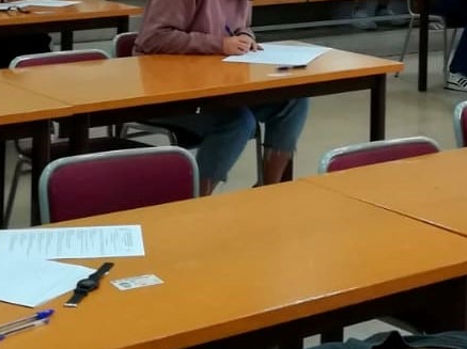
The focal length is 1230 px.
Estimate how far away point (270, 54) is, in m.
4.31
